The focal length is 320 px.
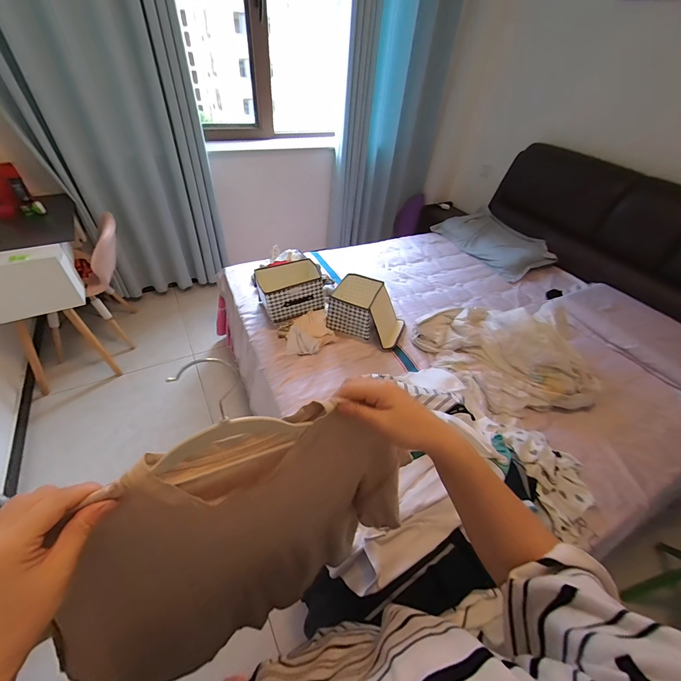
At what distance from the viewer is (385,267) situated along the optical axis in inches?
77.41

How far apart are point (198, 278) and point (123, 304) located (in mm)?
531

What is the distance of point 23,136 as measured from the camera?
1594 mm

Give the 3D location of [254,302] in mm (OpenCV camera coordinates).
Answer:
(-413, -185, 1522)

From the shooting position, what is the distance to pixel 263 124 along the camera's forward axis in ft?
7.794

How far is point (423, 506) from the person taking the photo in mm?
742

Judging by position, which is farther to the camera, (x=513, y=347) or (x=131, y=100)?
(x=131, y=100)

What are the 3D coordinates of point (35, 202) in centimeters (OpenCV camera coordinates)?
(-156.1, -70.6, 161.8)

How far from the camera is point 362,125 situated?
242.3cm

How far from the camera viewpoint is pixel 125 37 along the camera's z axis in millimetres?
1570

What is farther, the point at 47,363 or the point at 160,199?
the point at 160,199

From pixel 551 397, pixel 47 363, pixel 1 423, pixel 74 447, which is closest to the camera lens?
pixel 551 397

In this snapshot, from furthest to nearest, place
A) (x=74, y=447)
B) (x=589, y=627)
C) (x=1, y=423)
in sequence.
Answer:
1. (x=74, y=447)
2. (x=1, y=423)
3. (x=589, y=627)

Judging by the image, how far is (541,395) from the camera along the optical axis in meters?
1.229

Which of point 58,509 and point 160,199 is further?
point 160,199

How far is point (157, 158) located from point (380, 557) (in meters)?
2.325

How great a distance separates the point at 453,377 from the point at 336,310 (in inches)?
21.39

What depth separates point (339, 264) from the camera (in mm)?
2072

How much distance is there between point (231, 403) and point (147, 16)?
1.967m

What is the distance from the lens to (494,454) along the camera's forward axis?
0.885 meters

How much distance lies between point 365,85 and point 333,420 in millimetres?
2706

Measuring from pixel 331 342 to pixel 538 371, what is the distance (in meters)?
0.846

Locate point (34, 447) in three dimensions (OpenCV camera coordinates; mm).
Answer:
(-1496, 522, 1543)
